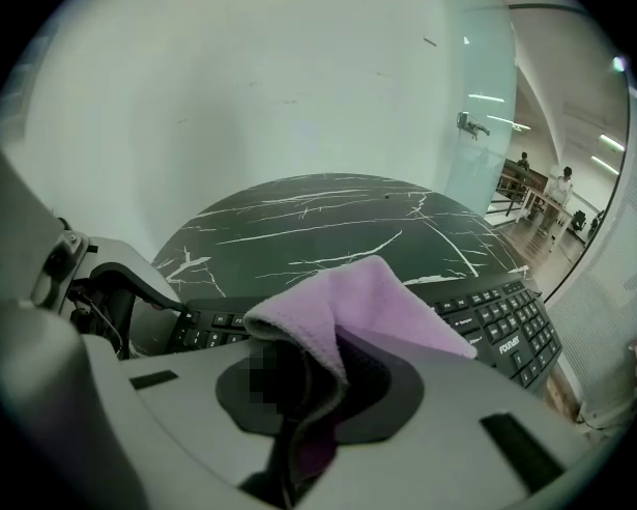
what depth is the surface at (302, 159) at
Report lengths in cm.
About 53.9 cm.

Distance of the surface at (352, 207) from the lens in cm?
About 33.5 cm.

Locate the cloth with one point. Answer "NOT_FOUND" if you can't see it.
(375, 305)

